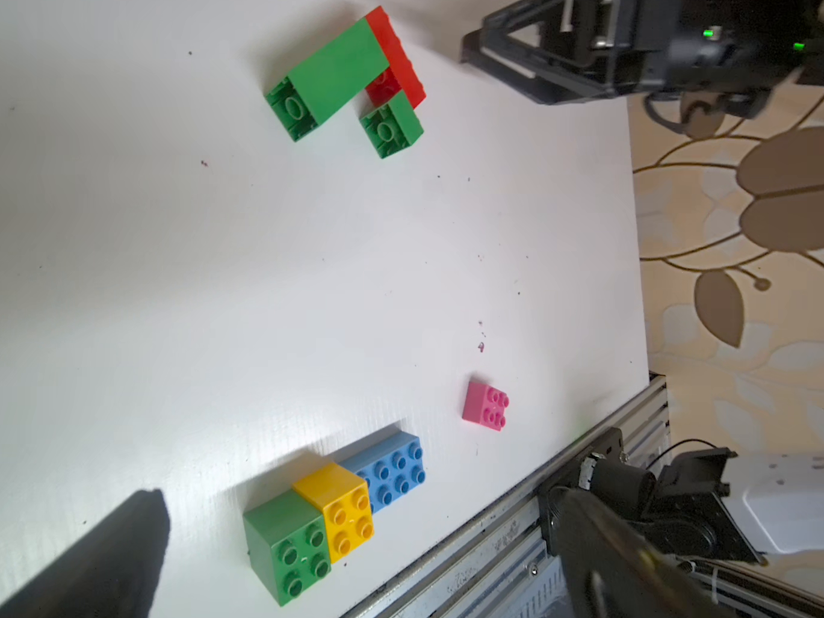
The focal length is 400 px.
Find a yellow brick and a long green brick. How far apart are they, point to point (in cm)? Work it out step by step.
Yellow brick: at (334, 489), depth ≈ 23.3 cm
Long green brick: at (330, 78), depth ≈ 23.7 cm
Difference across the image ≈ 22.5 cm
Depth difference = 23.7 − 23.3 = 0.4 cm
Distance = √(difference across the image² + depth difference²) = √(22.5² + 0.4²) = 22.5 cm
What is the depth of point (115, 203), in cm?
19.5
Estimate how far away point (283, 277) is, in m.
0.248
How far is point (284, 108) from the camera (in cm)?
24.8
